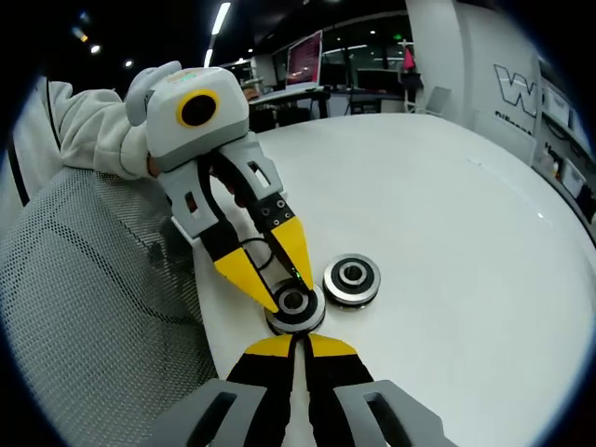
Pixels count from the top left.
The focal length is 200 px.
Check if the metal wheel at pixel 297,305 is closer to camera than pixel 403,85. Yes
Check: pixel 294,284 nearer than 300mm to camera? Yes
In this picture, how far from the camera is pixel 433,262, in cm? 15.4cm
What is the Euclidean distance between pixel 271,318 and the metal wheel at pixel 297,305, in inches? 0.8in
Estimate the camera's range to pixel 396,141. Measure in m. 0.388m
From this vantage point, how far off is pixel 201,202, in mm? 118mm
